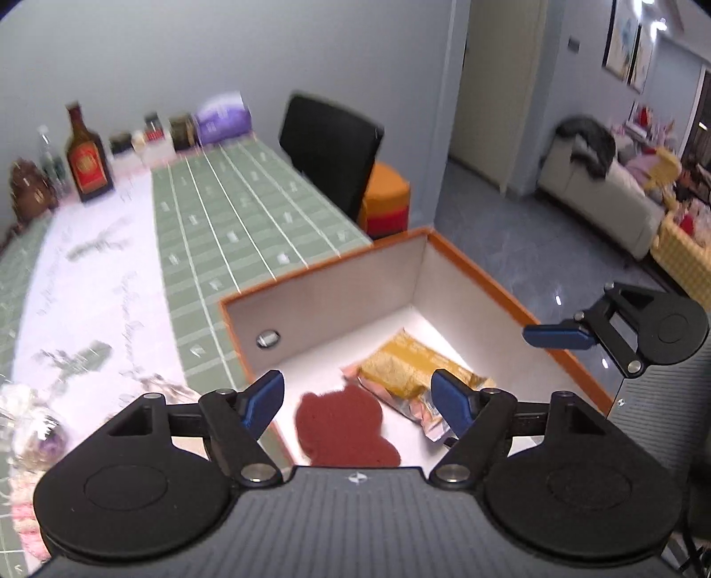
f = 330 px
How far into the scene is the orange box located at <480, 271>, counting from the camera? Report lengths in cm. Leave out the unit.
28.8
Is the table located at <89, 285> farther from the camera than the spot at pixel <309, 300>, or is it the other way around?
table located at <89, 285>
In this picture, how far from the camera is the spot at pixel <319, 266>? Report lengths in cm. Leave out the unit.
27.6
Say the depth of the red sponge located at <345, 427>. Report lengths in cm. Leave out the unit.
26.0
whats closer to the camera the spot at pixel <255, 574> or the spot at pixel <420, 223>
spot at pixel <255, 574>
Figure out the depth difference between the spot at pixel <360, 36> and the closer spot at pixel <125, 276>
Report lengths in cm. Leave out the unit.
42.5
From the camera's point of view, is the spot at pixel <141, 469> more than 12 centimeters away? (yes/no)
no
